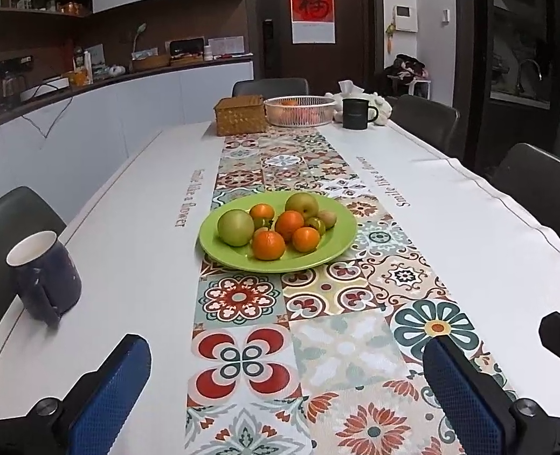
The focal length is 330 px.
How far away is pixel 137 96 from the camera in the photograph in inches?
73.98

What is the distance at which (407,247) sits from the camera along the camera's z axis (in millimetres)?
433

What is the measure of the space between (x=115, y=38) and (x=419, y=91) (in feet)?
7.198

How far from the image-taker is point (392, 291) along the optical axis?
357 mm

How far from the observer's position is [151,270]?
417 mm

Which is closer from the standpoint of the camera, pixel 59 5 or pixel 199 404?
pixel 199 404

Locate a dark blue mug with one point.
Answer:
[43,279]

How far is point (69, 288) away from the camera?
0.346 meters

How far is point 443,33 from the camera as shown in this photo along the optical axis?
1737mm

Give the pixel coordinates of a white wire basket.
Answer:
(300,110)

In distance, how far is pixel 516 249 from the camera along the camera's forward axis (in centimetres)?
40.9

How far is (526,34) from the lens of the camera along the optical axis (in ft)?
6.357

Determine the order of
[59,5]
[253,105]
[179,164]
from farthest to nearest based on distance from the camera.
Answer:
[59,5], [253,105], [179,164]

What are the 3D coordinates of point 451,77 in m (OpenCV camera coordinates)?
(1.095, -0.977, 1.771)

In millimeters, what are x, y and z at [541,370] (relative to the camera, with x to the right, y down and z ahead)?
(260, 139, 230)

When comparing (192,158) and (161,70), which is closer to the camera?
(192,158)

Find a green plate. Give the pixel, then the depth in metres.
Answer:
(334, 249), 0.404 metres

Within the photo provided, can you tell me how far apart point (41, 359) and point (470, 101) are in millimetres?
2277

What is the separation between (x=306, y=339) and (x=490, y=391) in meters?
0.247

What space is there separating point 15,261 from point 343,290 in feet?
1.324

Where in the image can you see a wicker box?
(240, 115)

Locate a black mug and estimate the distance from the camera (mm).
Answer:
(357, 113), 1000 mm
